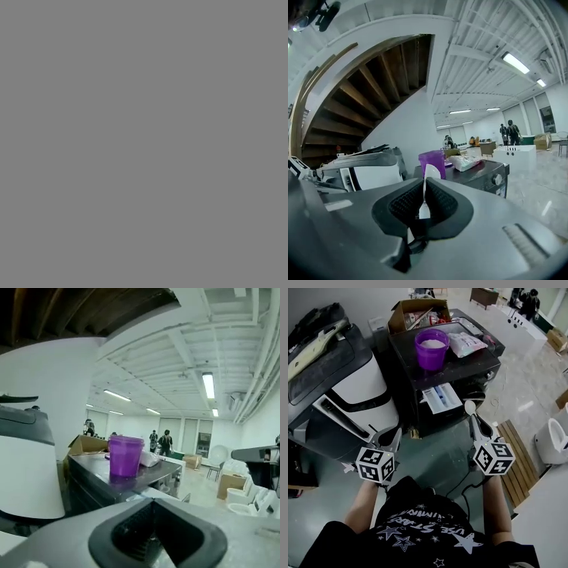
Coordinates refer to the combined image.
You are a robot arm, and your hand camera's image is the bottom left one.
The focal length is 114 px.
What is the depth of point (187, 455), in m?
4.840
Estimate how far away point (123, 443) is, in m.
0.459
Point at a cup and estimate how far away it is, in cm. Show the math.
Location: (125, 455)
Edges: (109, 456), (140, 456)
Size in pixels = 140 − 109 = 31 px
Real size ≈ 13.2 cm
Depth = focal length × real size / size in pixels = 114 × 13.2 / 31 = 48.5 cm
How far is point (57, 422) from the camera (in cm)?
119.2
